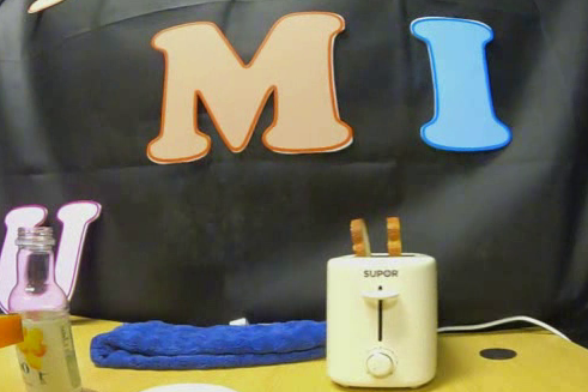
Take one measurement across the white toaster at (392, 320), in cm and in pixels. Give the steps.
Actual span: about 12.8 cm
Endpoints: (326, 320), (436, 320)
Apparent span = 436 - 326 = 110 px
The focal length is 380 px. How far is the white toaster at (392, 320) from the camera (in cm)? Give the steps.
Depth = focal length * actual span / apparent span = 380 * 12.8 / 110 = 44.2 cm
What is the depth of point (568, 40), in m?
0.582
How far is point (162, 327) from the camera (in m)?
0.553
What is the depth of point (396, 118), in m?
0.658
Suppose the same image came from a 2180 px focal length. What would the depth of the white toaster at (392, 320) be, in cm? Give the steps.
Depth = focal length * actual span / apparent span = 2180 * 12.8 / 110 = 253.7 cm
